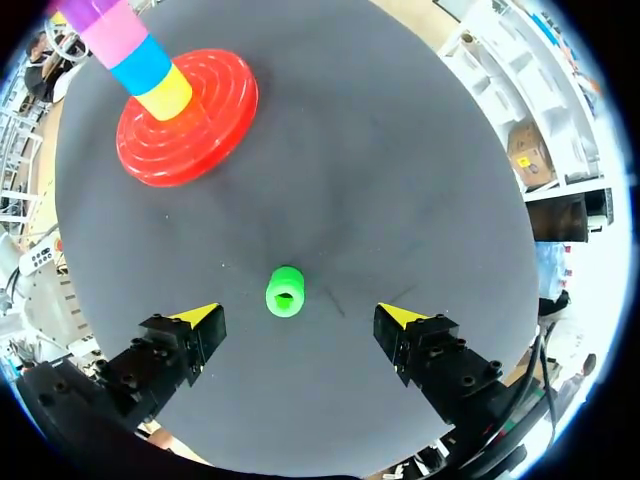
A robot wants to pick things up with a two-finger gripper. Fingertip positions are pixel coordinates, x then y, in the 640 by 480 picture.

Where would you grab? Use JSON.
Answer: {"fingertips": [[256, 282], [316, 289]]}

